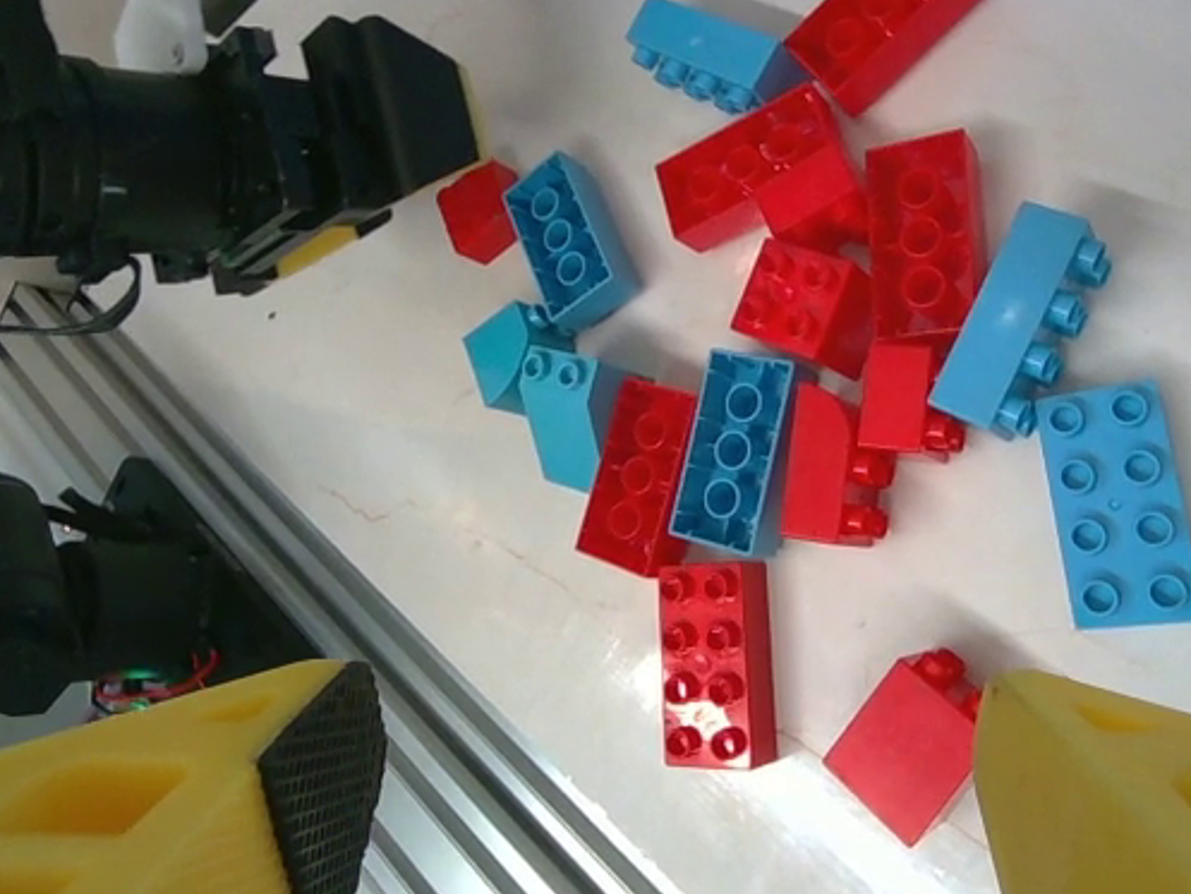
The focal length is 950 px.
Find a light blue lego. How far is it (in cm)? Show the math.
Location: (1110, 466)
Opposite edges: (1098, 388), (1142, 623)
Size in the image = sqrt((1142 - 1098)**2 + (623 - 388)**2) = 239 px
Actual size ~ 6.3 cm
Distance from the camera = focal length * actual size / size in the image = 950 * 6.3 / 239 = 25.0 cm
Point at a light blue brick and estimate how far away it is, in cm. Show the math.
Location: (727, 509)
Opposite edges: (723, 550), (752, 356)
Size in the image = sqrt((752 - 723)**2 + (550 - 356)**2) = 196 px
Actual size ~ 6.5 cm
Distance from the camera = focal length * actual size / size in the image = 950 * 6.5 / 196 = 31.5 cm
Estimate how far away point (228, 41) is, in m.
0.286
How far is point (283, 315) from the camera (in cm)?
47.9
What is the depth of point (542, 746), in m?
0.350
